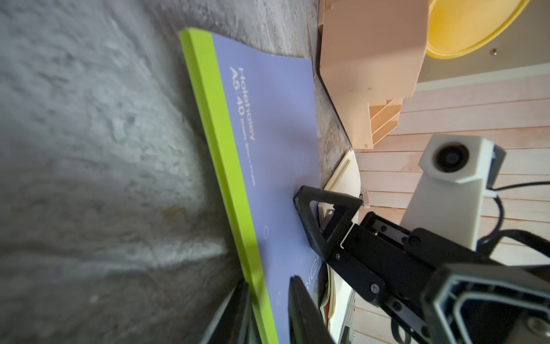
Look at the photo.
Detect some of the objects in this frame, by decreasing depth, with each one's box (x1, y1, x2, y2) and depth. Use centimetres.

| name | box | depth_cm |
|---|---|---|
| yellow plastic container | [427, 0, 530, 59] | 21.3 |
| beige box | [319, 0, 429, 149] | 17.6 |
| purple notebook | [180, 29, 321, 343] | 10.6 |

